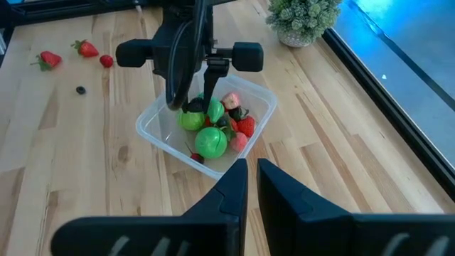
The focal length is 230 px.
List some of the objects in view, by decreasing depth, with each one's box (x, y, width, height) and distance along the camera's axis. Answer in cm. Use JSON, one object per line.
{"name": "red strawberry", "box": [71, 40, 28, 18], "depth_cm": 51.4}
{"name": "red strawberry", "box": [100, 55, 14, 13], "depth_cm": 50.2}
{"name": "red strawberry", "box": [31, 51, 31, 20], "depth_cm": 49.2}
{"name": "green potted plant", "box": [266, 0, 76, 47], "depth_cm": 45.5}
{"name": "clear plastic container", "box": [136, 67, 141, 112], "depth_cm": 42.2}
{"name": "red strawberry", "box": [237, 116, 18, 21], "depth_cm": 38.9}
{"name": "green ball", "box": [177, 110, 28, 21], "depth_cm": 38.4}
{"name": "red strawberry", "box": [185, 143, 19, 21], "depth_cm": 38.4}
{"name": "pink strawberry", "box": [230, 132, 18, 20], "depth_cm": 37.6}
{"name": "green ball", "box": [195, 127, 33, 32], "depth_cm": 36.1}

